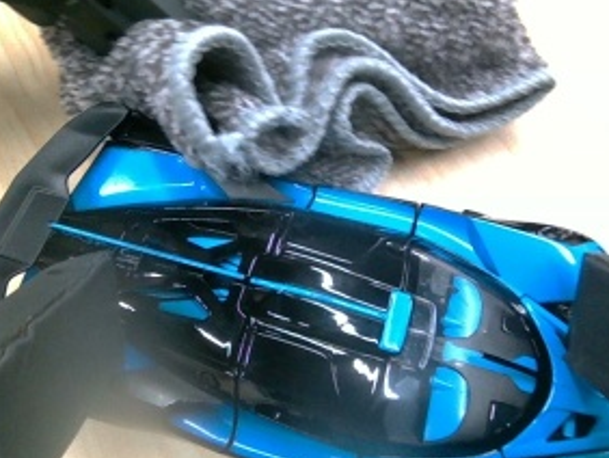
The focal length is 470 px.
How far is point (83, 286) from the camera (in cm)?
7.1
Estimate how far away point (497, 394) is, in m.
0.091
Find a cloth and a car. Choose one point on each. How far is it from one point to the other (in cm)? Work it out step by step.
Cloth: at (314, 76), depth ≈ 11.1 cm
Car: at (344, 320), depth ≈ 8.8 cm
Offset across the image ≈ 5.4 cm
Depth offset = 11.1 − 8.8 = 2.3 cm
Straight-line distance = √(offset across the image² + depth offset²) = √(5.4² + 2.3²) = 5.9 cm
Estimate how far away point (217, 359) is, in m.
0.090
